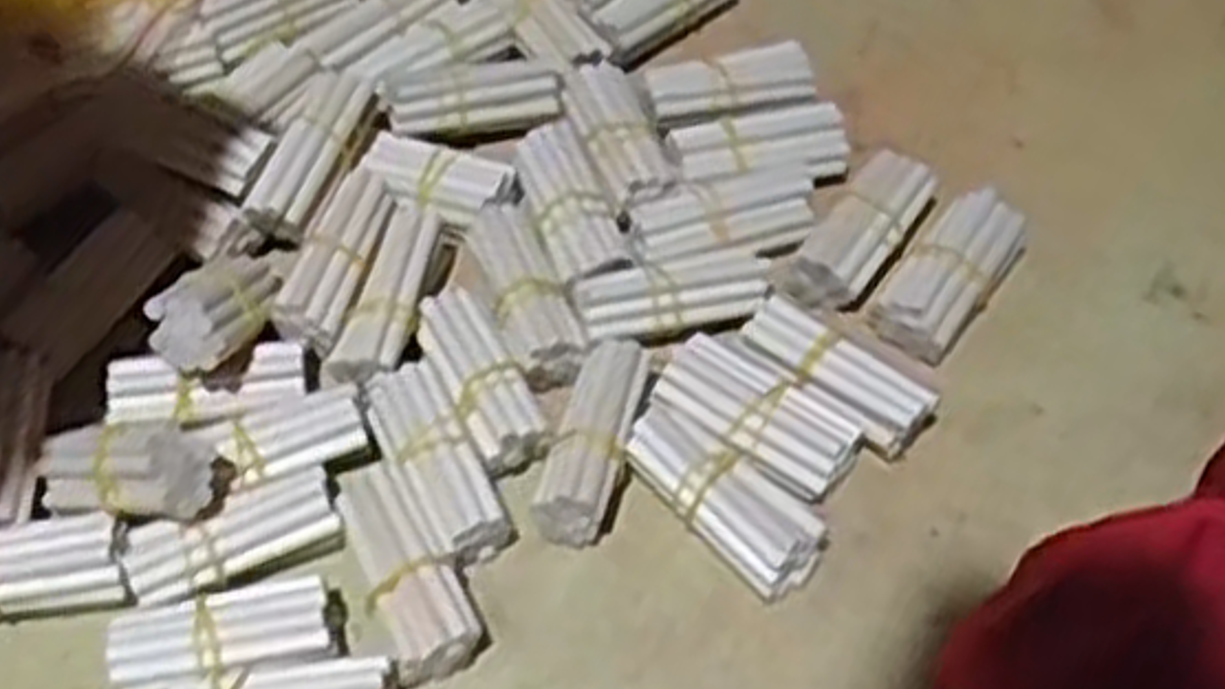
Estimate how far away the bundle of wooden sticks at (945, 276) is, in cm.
43.4
